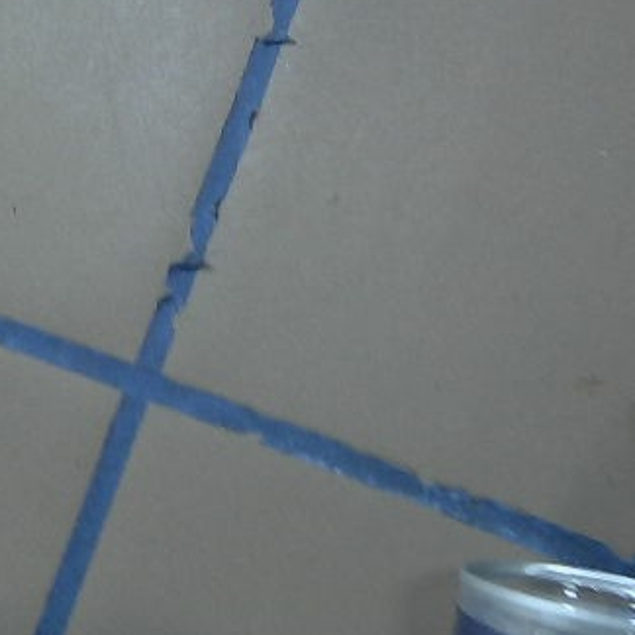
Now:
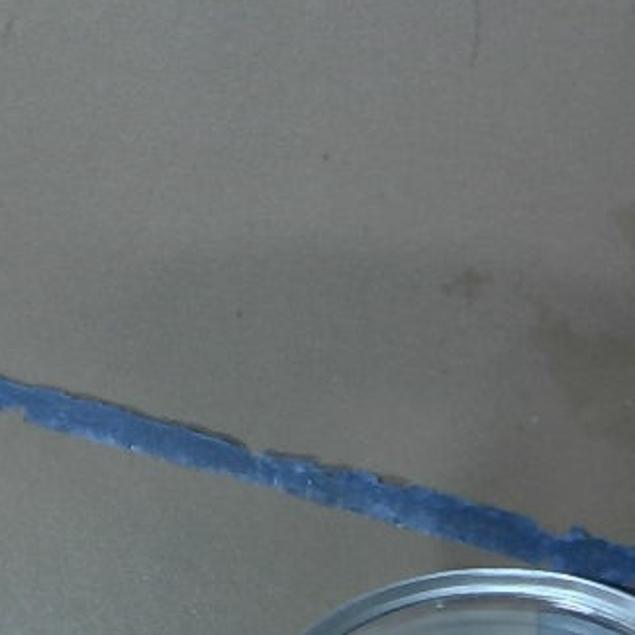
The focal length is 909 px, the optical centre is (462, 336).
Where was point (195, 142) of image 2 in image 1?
[434, 279]
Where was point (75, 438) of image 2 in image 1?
[294, 458]
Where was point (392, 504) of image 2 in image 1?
[515, 528]
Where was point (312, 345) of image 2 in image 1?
[481, 412]
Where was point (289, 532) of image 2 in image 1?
[435, 542]
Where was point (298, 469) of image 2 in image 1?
[454, 496]
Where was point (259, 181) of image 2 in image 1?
[470, 307]
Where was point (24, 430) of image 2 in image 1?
[257, 449]
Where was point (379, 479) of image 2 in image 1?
[508, 508]
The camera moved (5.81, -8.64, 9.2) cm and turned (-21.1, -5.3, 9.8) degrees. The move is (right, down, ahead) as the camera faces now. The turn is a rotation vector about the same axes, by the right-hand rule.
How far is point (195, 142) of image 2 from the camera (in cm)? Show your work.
Match in image 1: (434, 279)
Lens distortion: small
Corrected for the turn = (434, 279) rotated by (21.1, 5.3, -9.8) degrees = (479, -82)
Disparity in x = 479 − 195 = 284 px
Pixels from centre = 479 − 462 = 17 px
Depth = (focal length × move right − pixels from centre × move ahead) / disparity = (909 × 5.81 − 17 × 9.2) / 284 = (5281.29 − 156.4) / 284 = 5124.89 / 284 = 18.0 cm
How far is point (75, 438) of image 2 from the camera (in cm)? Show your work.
Match in image 1: (294, 458)
Lens distortion: small
Corrected for the turn = (294, 458) rotated by (21.1, 5.3, -9.8) degrees = (373, 141)
Disparity in x = 373 − 75 = 298 px
Pixels from centre = 373 − 462 = -89 px
Depth = (focal length × move right − pixels from centre × move ahead) / disparity = (909 × 5.81 − (-89) × 9.2) / 298 = (5281.29 − (-818.8)) / 298 = 6100.09 / 298 = 20.5 cm
